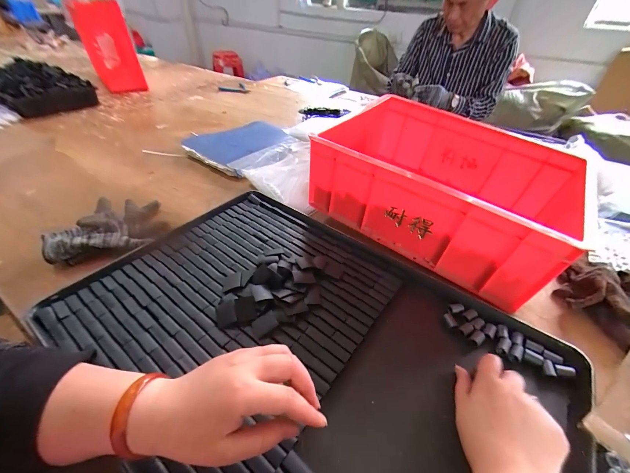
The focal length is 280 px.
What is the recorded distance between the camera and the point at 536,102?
2011 millimetres

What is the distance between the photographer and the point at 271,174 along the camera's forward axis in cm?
63.1

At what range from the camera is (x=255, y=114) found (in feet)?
3.618

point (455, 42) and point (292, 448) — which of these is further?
point (455, 42)

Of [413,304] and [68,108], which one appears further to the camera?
[68,108]

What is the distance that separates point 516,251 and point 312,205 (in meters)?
0.342

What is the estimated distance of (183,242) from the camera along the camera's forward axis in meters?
0.478

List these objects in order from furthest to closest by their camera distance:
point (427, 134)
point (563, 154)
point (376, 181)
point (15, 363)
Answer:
point (427, 134) → point (563, 154) → point (376, 181) → point (15, 363)

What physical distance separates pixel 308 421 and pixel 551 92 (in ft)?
8.789

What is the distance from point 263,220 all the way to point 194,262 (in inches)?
5.81

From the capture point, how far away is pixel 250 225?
52.1 centimetres

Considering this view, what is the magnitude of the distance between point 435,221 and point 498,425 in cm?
25.2

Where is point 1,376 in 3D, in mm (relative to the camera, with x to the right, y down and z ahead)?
(-262, 117, 233)

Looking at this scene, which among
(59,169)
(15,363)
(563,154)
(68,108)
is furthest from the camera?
(68,108)

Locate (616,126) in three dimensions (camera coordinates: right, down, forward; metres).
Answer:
(2.041, -0.745, 1.888)

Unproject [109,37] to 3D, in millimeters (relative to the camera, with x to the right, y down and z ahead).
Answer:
(-761, -738, 1032)

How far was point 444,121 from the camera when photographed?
22.18 inches

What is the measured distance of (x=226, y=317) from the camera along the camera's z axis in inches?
14.50

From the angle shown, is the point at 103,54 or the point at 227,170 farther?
the point at 103,54

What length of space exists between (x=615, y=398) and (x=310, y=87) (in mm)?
1794

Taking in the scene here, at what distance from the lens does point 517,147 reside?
0.509 meters

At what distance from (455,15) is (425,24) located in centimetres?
27.2

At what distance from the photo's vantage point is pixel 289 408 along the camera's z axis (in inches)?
8.54
